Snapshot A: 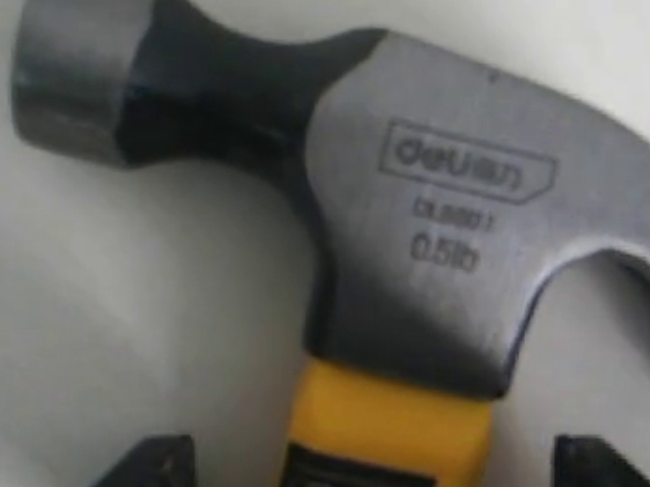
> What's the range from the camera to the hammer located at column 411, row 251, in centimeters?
about 10.5cm
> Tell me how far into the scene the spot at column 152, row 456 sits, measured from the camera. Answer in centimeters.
about 10.8cm
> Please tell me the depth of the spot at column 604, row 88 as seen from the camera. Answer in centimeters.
about 12.9cm
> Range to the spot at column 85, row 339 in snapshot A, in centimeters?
about 12.6cm
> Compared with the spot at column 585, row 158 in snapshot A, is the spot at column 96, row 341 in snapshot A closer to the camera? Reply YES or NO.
NO
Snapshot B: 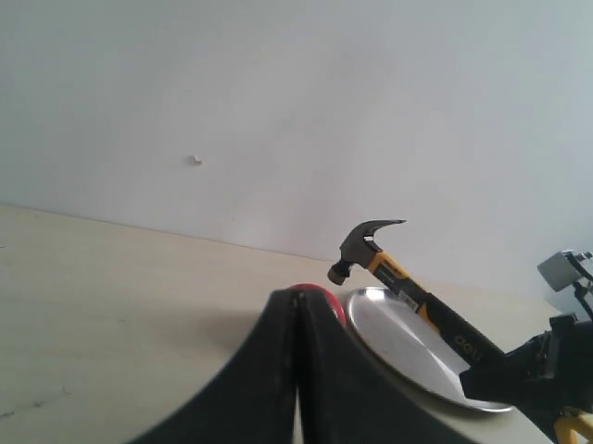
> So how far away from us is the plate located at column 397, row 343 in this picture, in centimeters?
about 64.2cm
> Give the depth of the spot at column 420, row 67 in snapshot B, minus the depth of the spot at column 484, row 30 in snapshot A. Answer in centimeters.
57.2cm
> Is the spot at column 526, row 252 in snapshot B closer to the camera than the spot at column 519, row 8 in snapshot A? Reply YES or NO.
NO
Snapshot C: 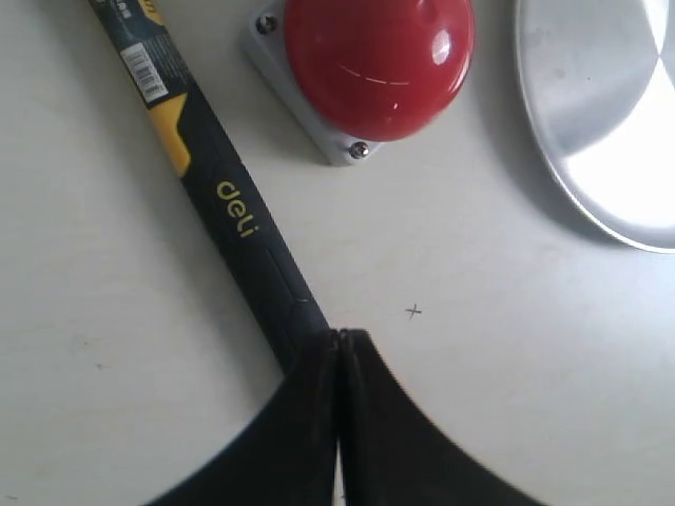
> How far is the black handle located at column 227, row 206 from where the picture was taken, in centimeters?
about 23.3cm
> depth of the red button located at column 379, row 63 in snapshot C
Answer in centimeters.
about 21.2cm
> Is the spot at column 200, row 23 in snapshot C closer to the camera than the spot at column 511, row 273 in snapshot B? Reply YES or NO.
YES
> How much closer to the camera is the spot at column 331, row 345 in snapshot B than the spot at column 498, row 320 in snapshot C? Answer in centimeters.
22.6cm
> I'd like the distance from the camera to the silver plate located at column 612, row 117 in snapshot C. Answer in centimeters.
about 33.5cm
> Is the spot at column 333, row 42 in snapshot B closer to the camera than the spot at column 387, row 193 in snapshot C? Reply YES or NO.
NO
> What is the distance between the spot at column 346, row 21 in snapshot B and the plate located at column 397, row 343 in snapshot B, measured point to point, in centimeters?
about 45.6cm
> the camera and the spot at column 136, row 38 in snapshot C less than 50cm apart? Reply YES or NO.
YES
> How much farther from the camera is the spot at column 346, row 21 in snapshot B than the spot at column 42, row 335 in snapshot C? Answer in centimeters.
40.5cm
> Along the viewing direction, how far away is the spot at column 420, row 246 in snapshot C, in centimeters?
about 29.4cm
